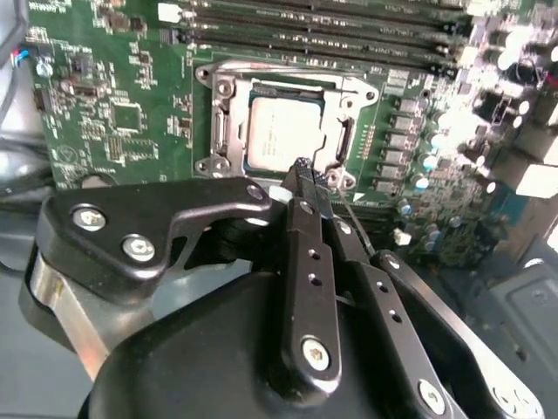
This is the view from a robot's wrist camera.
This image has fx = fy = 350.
- How far is point 256,126 from me, looking through this camera (cm)? Answer in a sentence.
- The range from the camera to point 256,126 is 20 centimetres.
- Estimate the camera's range to point 67,314. Answer in cm. Answer in a sentence.
- Point 67,314 lies at roughly 7 centimetres from the camera.
- which is nearer, point 210,158 or point 370,360
Answer in a sentence.
- When point 210,158 and point 370,360 are compared by distance to the camera, the closer is point 370,360.
- Calculate the distance from point 283,73 to point 370,360. Answer in cm. Answer in a sentence.
- As the crow flies, point 283,73 to point 370,360 is 16 centimetres.
